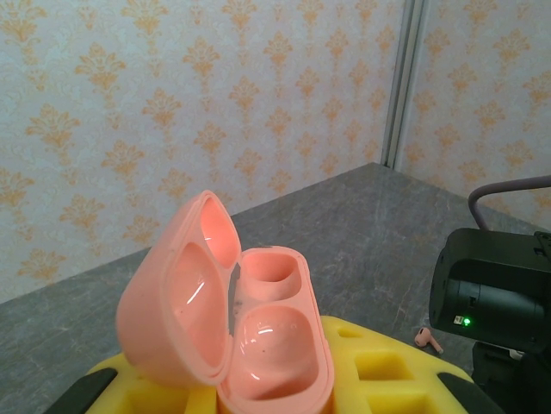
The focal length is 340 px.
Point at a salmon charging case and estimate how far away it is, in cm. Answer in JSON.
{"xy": [261, 348], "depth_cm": 7.0}
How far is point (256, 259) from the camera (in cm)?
10.0
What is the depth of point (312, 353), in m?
0.07
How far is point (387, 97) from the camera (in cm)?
80.1
